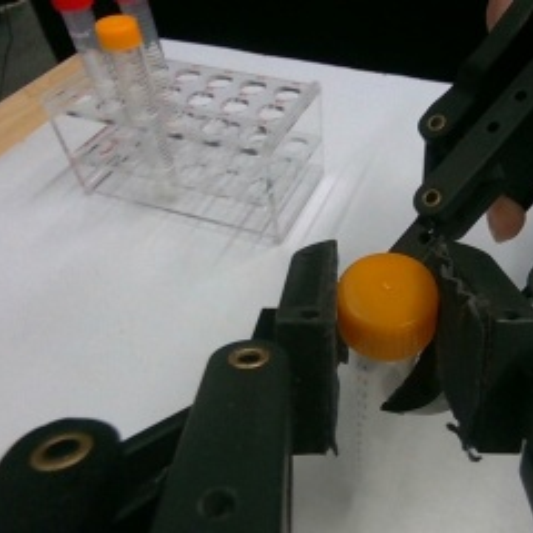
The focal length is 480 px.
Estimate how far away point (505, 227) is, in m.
0.158
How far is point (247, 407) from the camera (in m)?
0.060
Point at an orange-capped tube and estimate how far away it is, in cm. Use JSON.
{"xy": [389, 298], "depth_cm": 9.2}
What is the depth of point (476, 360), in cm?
7.6
